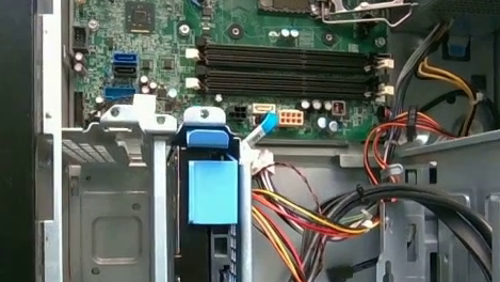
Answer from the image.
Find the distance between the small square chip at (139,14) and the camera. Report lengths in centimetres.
~30.6 cm.

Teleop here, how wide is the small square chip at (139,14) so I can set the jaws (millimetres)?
~22 mm.

